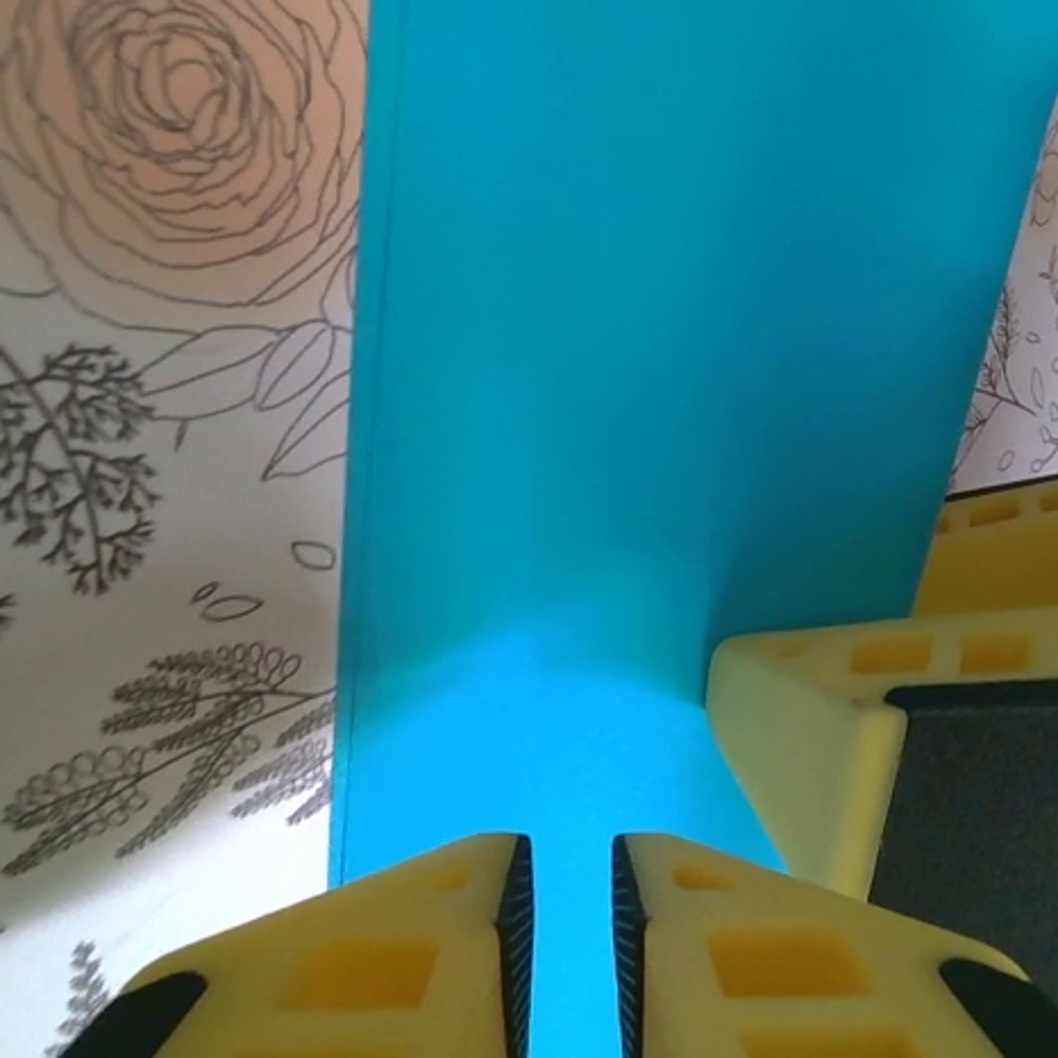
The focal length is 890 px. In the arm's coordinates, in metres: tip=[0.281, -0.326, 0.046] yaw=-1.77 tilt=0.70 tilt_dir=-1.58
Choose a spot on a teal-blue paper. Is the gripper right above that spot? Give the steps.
Teal-blue paper: at (689, 248)
Where the gripper would land: (428, 754)
Gap right in the picture ≈ 0.036 m
Gap up in the picture ≈ 0.062 m
Picture right, in the arm's axes = (cos(yaw), sin(yaw)) = (cos(-1.77), sin(-1.77)) = (-0.198, -0.980)
Picture up, in the arm's axes = (-sin(yaw), cos(yaw)) = (0.980, -0.198)
Move = gap right · picture right + gap up · picture up = 0.036 · (-0.198, -0.980) + 0.062 · (0.980, -0.198) = (0.054, -0.048) m
New position = tip + move = (0.281, -0.326) + (0.054, -0.048) = (0.335, -0.374) m
Distance to move = √(0.054² + (-0.048)²) = 0.072 m
Lined up (within 0.02 m)? 0.072 ≥ 0.02, so no
